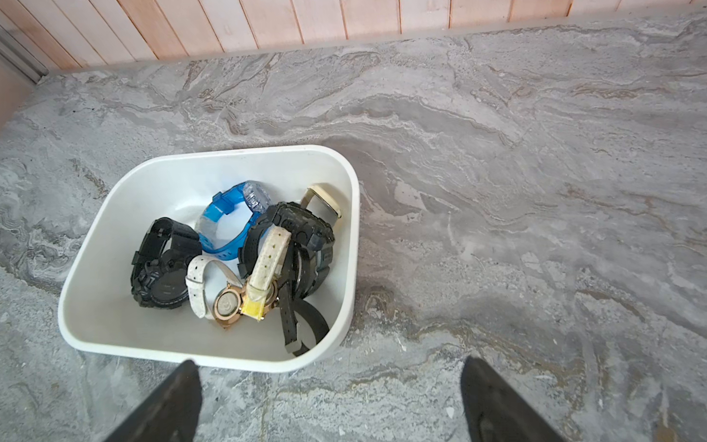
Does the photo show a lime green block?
no
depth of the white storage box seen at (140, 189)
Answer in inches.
12.4 inches
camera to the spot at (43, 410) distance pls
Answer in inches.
11.6 inches
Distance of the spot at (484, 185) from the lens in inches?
12.0 inches
